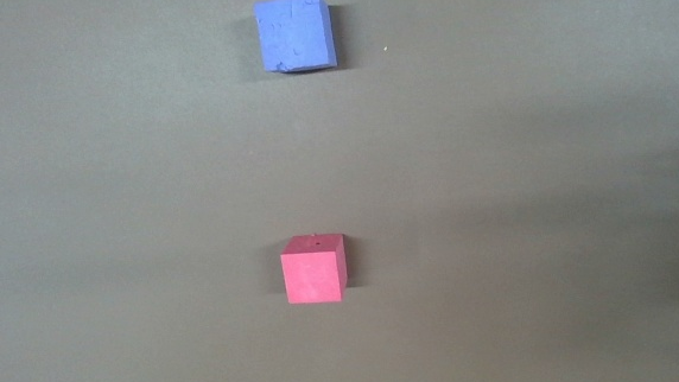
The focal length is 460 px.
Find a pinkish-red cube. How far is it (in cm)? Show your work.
Pixel: (312, 258)
Edge pixels: (311, 235), (315, 301)
Span in pixels = sqrt((315 - 311)**2 + (301 - 235)**2) = 66 px
Actual span ~ 7.7 cm
Depth = focal length * actual span / span in pixels = 460 * 7.7 / 66 = 53.7 cm
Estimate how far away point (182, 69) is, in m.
0.48
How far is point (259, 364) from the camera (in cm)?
60.8
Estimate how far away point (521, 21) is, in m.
0.46
